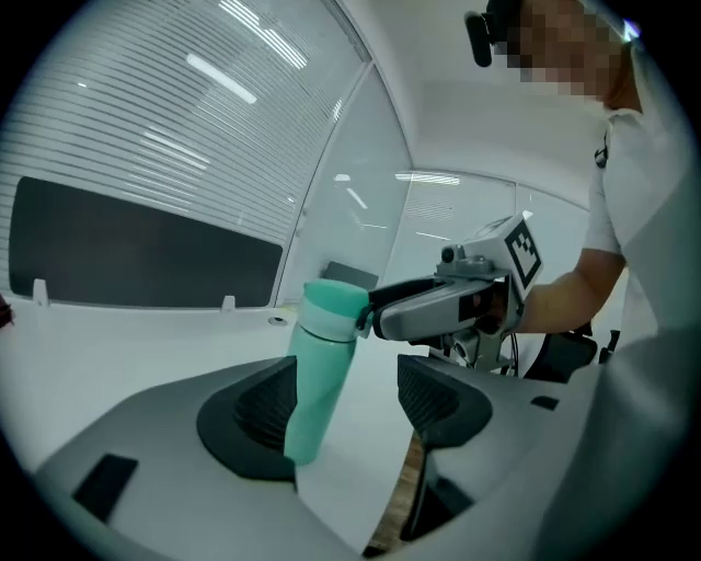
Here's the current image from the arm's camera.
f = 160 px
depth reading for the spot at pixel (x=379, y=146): 98 centimetres
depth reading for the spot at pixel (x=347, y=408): 26 centimetres
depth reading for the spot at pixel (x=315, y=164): 62 centimetres
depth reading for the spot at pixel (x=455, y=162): 142 centimetres
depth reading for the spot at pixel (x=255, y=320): 48 centimetres
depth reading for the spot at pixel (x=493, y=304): 11 centimetres
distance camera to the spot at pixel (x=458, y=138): 138 centimetres
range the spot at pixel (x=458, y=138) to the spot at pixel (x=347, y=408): 253 centimetres
